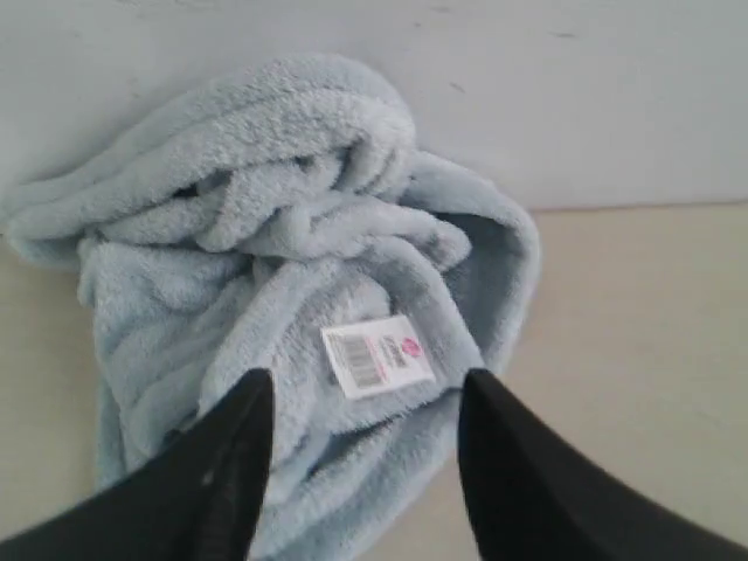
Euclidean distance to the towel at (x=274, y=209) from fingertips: 12.9 centimetres
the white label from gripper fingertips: 10.8 centimetres
